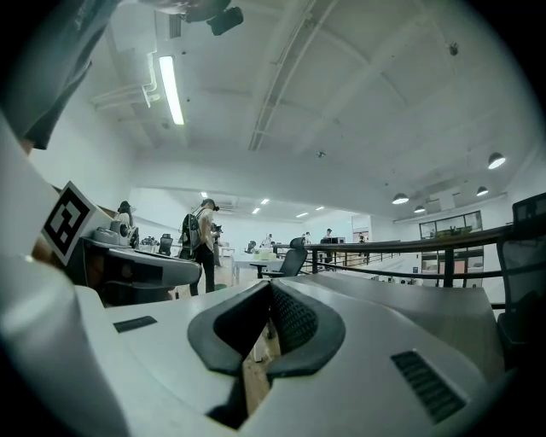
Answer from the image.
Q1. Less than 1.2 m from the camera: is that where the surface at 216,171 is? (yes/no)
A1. no

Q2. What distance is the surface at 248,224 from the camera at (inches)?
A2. ~212.5 in

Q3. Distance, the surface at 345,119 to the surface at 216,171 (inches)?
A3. ~123.9 in

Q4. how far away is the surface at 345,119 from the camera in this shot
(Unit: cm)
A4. ~218.9 cm

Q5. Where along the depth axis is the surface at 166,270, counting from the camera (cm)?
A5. ~10.7 cm

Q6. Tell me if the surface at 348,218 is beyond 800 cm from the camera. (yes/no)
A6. no

